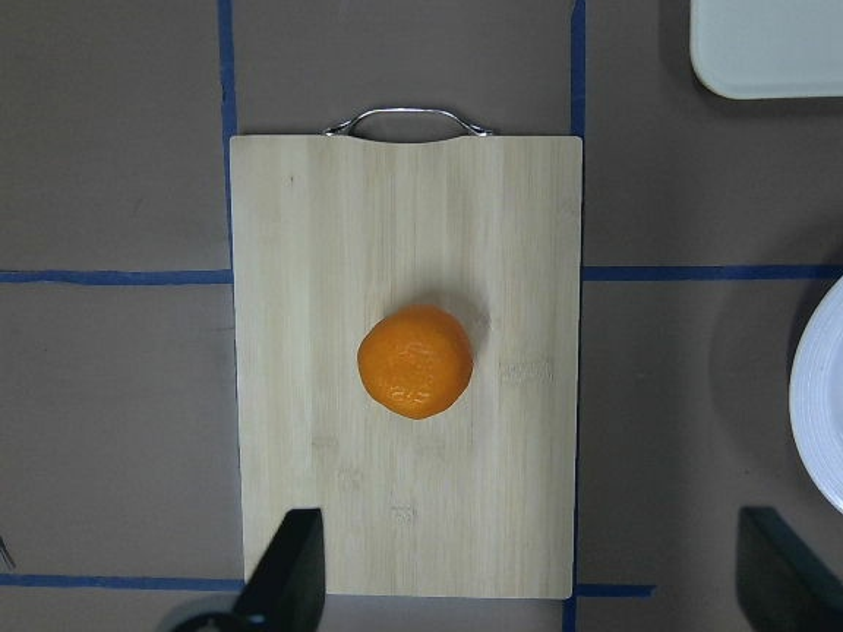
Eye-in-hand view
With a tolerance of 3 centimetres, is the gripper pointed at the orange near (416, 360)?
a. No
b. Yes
a
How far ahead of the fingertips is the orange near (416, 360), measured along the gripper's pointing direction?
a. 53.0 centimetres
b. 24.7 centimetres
b
